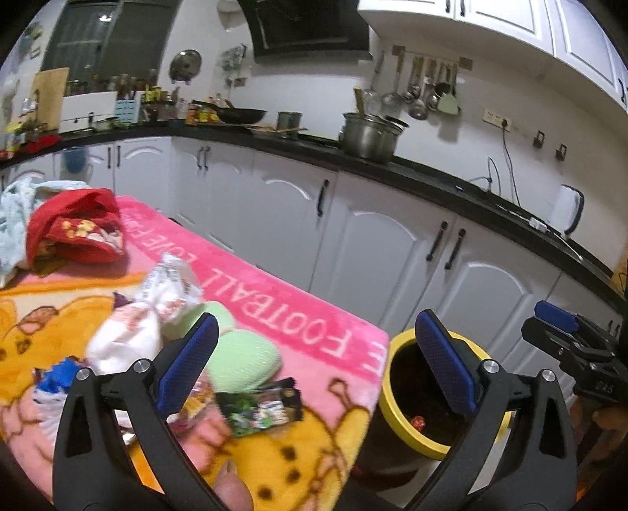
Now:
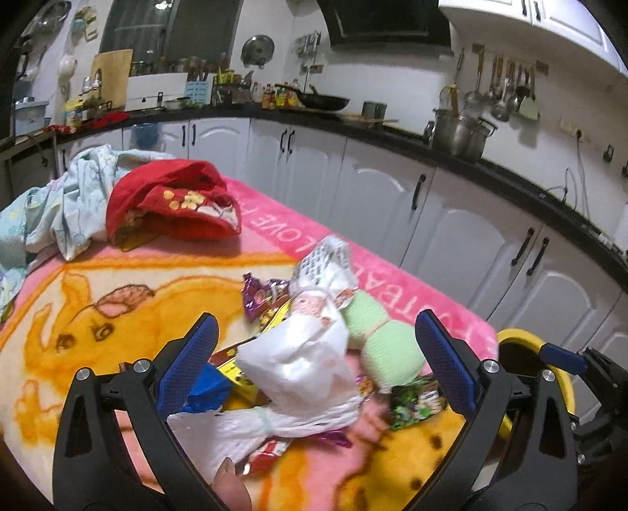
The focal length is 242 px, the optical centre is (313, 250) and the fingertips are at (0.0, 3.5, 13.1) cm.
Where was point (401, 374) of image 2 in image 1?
[234, 381]
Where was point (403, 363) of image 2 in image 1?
[238, 371]
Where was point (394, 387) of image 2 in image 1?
[217, 393]
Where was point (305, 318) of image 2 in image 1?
[115, 323]
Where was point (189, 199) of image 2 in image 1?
[82, 227]
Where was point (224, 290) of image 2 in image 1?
[108, 307]
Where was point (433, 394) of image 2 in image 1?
[276, 404]
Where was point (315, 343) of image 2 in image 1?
[123, 344]
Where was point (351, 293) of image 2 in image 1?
[179, 304]
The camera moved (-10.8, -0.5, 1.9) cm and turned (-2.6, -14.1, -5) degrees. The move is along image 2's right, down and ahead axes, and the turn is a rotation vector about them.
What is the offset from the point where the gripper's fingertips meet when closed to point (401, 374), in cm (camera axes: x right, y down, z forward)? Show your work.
In image 1: (234, 381)
Lens distortion: too large to triangulate
Estimated depth ≈ 18.1 cm
Right of the camera ≈ 7.6 cm
Down from the camera ≈ 10.8 cm
Offset = (right, down, depth) - fingertips = (7.6, 10.8, 18.1) - (0.0, 3.5, 13.1) = (7.6, 7.3, 5.0) cm
Between the fingers? no
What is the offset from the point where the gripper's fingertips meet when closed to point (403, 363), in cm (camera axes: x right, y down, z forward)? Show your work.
In image 1: (238, 371)
Lens distortion: too large to triangulate
Estimated depth ≈ 18.9 cm
Right of the camera ≈ 8.1 cm
Down from the camera ≈ 10.1 cm
Offset = (right, down, depth) - fingertips = (8.1, 10.1, 18.9) - (0.0, 3.5, 13.1) = (8.1, 6.6, 5.8) cm
Between the fingers? no
